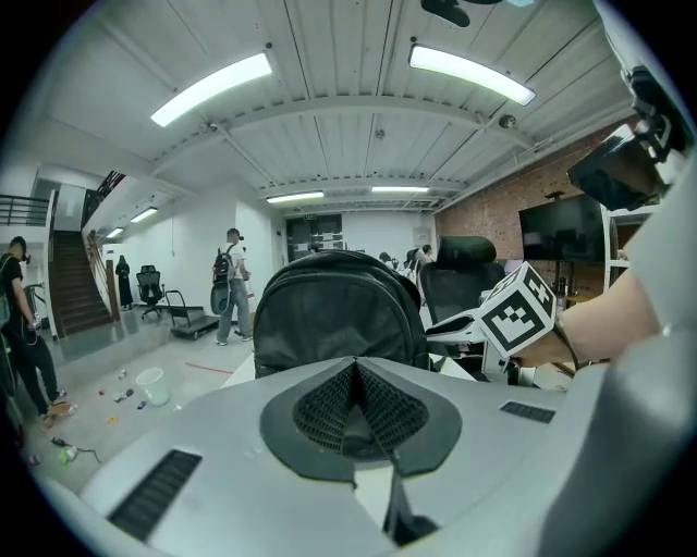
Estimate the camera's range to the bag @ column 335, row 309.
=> About 0.6 feet
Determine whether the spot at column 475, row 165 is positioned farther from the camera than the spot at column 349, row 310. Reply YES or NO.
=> YES
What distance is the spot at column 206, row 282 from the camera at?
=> About 8.7 feet
